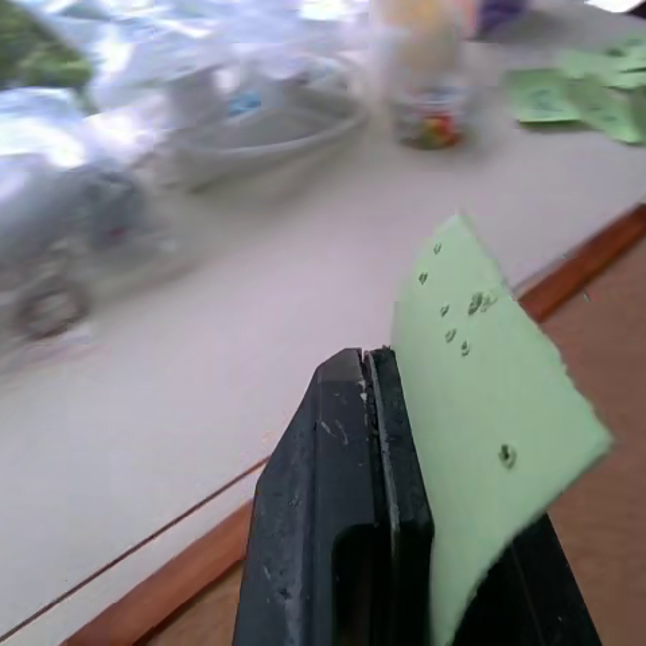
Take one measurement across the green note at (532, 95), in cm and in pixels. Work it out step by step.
True size ~ 4.5 cm
Edges: (510, 97), (566, 94)
Size in the image = sqrt((566 - 510)**2 + (97 - 94)**2) = 56 px
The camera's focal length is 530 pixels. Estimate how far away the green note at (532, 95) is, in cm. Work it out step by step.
Depth = focal length * true size / size in the image = 530 * 4.5 / 56 = 42.6 cm
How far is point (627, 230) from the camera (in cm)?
33.3
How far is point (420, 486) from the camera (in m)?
0.062
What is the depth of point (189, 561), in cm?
20.8
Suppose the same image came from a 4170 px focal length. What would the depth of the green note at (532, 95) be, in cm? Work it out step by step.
Depth = focal length * true size / size in the image = 4170 * 4.5 / 56 = 335.1 cm
